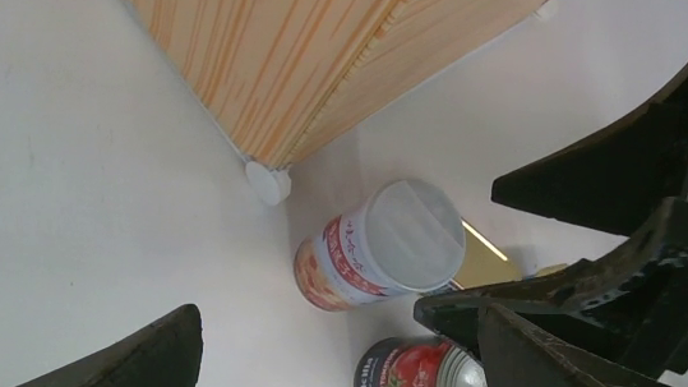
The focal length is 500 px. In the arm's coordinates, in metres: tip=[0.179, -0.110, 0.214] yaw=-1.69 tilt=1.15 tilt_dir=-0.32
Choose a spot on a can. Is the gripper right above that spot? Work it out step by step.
Can: at (395, 247)
Going straight down, the gripper lands at: (217, 351)
Error right in the image ~ 0.069 m
Error up in the image ~ 0.051 m
Image right, in the arm's axes = (cos(yaw), sin(yaw)) = (cos(-1.69), sin(-1.69)) = (-0.119, -0.993)
Image up, in the arm's axes = (-sin(yaw), cos(yaw)) = (0.993, -0.119)
Move = error right * image right + error up * image up = 0.069 * (-0.119, -0.993) + 0.051 * (0.993, -0.119) = (0.042, -0.075) m
New position = tip + move = (0.179, -0.110) + (0.042, -0.075) = (0.221, -0.185) m
Distance to move = sqrt(0.042**2 + (-0.075)**2) = 0.086 m
Lined up (within 0.02 m)? 0.086 >= 0.02, so no
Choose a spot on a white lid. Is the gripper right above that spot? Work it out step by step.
White lid: at (414, 230)
Going straight down, the gripper lands at: (217, 351)
Error right in the image ~ 0.081 m
Error up in the image ~ 0.060 m
Image right, in the arm's axes = (cos(yaw), sin(yaw)) = (cos(-1.69), sin(-1.69)) = (-0.119, -0.993)
Image up, in the arm's axes = (-sin(yaw), cos(yaw)) = (0.993, -0.119)
Move = error right * image right + error up * image up = 0.081 * (-0.119, -0.993) + 0.060 * (0.993, -0.119) = (0.050, -0.088) m
New position = tip + move = (0.179, -0.110) + (0.050, -0.088) = (0.229, -0.198) m
Distance to move = sqrt(0.050**2 + (-0.088)**2) = 0.101 m
Lined up (within 0.02 m)? 0.101 >= 0.02, so no
